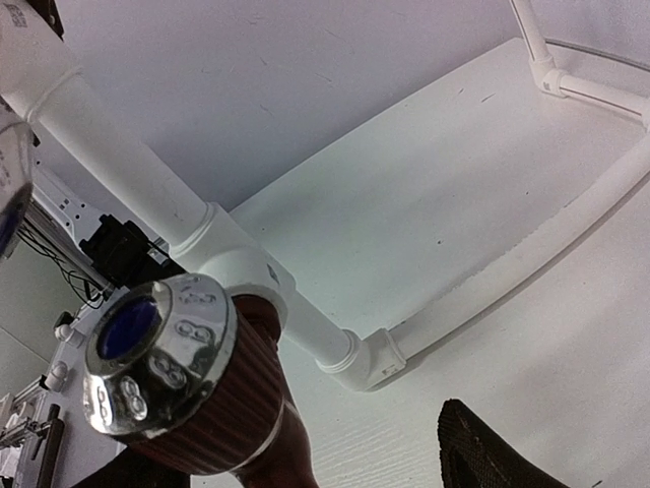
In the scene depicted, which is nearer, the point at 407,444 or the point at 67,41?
the point at 407,444

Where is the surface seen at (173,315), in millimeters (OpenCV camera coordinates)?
(-35, 17, 80)

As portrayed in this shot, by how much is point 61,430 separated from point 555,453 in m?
0.673

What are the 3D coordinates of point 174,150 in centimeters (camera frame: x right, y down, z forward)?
(-26.1, -17.0, 58.5)

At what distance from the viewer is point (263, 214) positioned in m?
0.551

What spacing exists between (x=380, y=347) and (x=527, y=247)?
13.9cm

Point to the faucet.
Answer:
[239,408]

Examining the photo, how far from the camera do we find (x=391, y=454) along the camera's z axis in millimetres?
202

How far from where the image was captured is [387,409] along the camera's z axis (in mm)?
228

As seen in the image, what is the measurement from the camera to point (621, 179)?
22.3cm

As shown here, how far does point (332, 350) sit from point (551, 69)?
406mm

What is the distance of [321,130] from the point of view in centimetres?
59.8

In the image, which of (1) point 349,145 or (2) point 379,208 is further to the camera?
(1) point 349,145

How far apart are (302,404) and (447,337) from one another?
0.427 feet

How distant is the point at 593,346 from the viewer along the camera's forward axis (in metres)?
0.169

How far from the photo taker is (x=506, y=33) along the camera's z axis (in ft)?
1.689

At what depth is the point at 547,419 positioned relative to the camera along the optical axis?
160 millimetres
